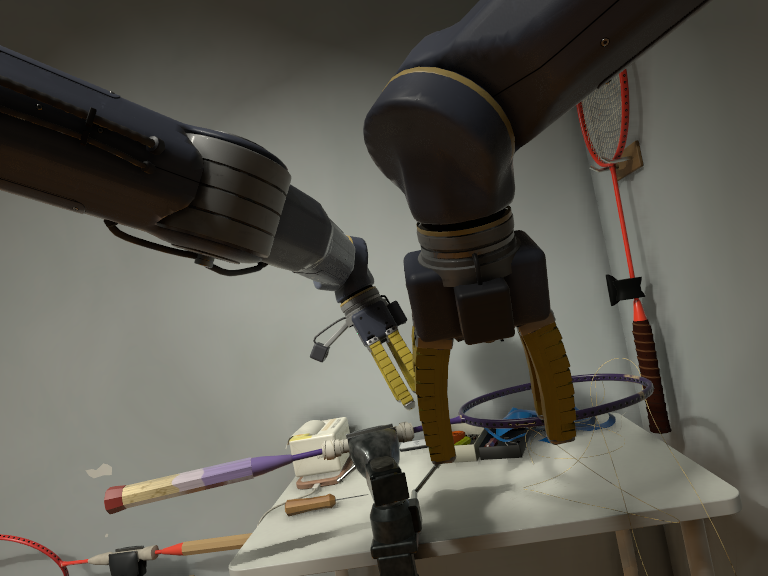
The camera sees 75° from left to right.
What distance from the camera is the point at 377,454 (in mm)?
578

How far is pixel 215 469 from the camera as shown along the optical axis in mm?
583

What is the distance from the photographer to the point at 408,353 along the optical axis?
70.7 centimetres

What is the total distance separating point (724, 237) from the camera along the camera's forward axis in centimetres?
58.2

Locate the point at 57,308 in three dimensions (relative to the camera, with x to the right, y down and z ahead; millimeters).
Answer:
(-696, 44, 1075)

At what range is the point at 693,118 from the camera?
598 millimetres

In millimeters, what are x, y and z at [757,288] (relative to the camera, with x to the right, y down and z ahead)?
(401, 1, 541)

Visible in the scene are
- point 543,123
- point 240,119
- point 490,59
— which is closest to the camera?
point 490,59

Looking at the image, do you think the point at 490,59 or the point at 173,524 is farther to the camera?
the point at 173,524

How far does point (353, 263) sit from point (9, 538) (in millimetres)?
882

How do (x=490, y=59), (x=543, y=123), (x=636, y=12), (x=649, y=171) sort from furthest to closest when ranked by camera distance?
(x=649, y=171), (x=543, y=123), (x=490, y=59), (x=636, y=12)

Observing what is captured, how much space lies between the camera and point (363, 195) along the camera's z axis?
1014 mm

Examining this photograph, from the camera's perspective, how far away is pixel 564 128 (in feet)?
3.207

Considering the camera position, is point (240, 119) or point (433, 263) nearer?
point (433, 263)

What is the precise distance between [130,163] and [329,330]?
2.232ft

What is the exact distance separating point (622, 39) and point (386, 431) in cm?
48.3

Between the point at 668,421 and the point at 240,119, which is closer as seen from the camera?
the point at 668,421

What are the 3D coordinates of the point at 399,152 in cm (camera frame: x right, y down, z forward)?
(0.9, -8.1, 30.1)

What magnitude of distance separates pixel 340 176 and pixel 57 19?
710mm

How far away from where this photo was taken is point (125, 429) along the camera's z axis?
105.6cm

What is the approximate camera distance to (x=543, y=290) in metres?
0.325

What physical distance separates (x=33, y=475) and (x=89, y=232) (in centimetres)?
53.2

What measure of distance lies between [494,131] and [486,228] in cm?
5.9
